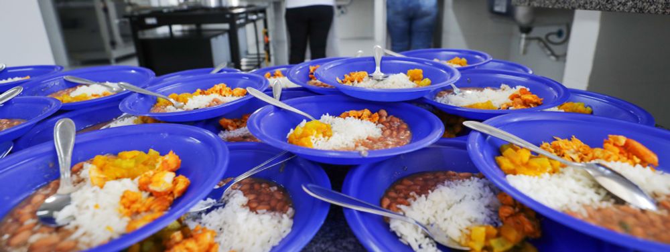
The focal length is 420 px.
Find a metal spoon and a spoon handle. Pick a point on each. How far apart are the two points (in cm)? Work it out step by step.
Metal spoon: pixel (593, 169), depth ≈ 36.0 cm
Spoon handle: pixel (350, 202), depth ≈ 36.9 cm
Gap in the image plane ≈ 20.9 cm
Depth gap = 36.9 - 36.0 = 0.9 cm
Distance = √(gap in the image plane² + depth gap²) = √(20.9² + 0.9²) = 20.9 cm
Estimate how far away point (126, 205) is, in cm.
34.2
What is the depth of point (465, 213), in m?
0.377
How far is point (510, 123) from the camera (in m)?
0.442
